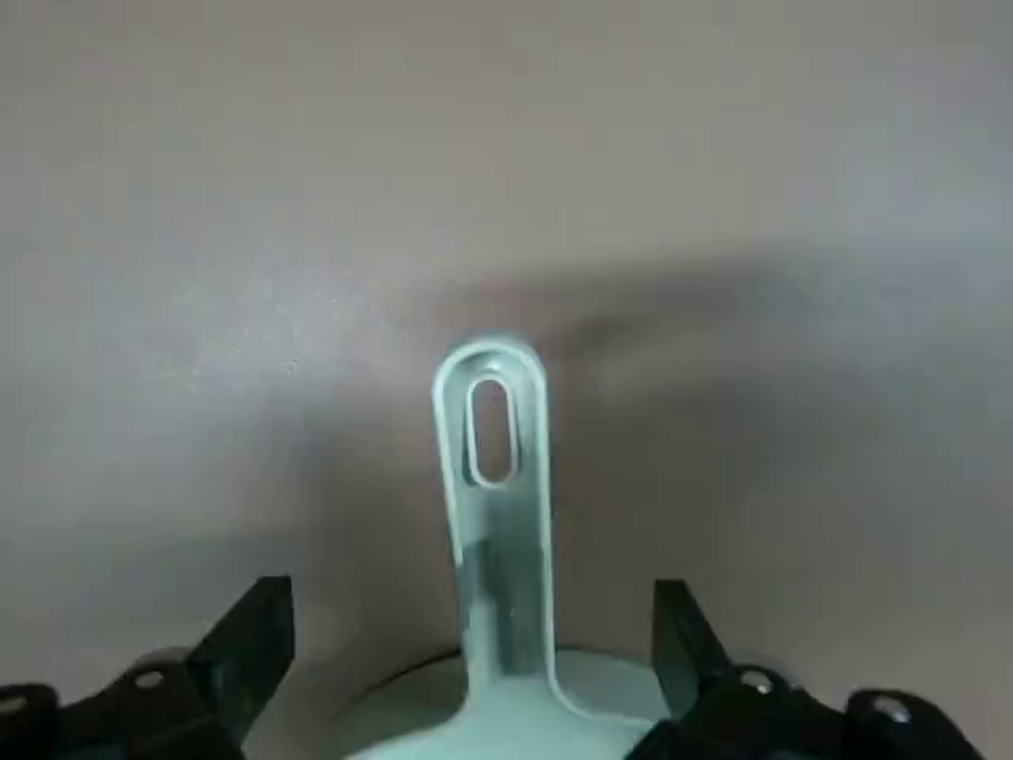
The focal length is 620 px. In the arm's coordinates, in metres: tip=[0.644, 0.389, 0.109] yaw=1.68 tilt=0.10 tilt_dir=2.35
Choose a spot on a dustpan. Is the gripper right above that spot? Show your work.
Dustpan: at (502, 523)
Where the gripper would land: (476, 542)
Gap right in the picture ≈ 0.008 m
Gap up in the picture ≈ 0.006 m
Picture right, in the arm's axes = (cos(yaw), sin(yaw)) = (cos(1.68), sin(1.68)) = (-0.109, 0.994)
Picture up, in the arm's axes = (-sin(yaw), cos(yaw)) = (-0.994, -0.109)
Move = gap right × picture right + gap up × picture up = 0.008 × (-0.109, 0.994) + 0.006 × (-0.994, -0.109) = (-0.007, 0.007) m
Goal = tip + move = (0.644, 0.389) + (-0.007, 0.007) = (0.637, 0.396) m
Distance to move = √((-0.007)² + 0.007²) = 0.010 m
Lined up (within 0.02 m)? 0.010 < 0.02, so yes
